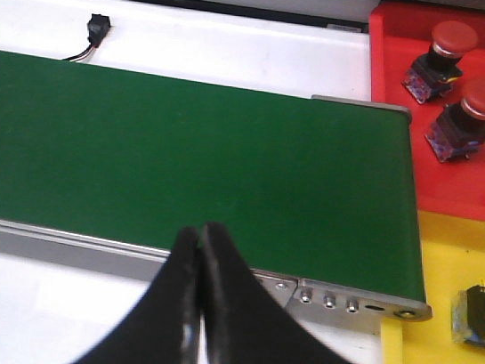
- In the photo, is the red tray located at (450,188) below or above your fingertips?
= Above.
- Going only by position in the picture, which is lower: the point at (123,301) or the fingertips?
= The point at (123,301).
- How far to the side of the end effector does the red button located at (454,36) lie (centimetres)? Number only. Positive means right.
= +22.4
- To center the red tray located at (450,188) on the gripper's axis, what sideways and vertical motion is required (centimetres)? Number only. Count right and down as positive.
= +21.8, +10.2
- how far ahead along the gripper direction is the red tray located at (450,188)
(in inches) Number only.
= 9.5
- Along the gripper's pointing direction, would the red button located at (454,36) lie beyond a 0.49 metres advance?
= No.
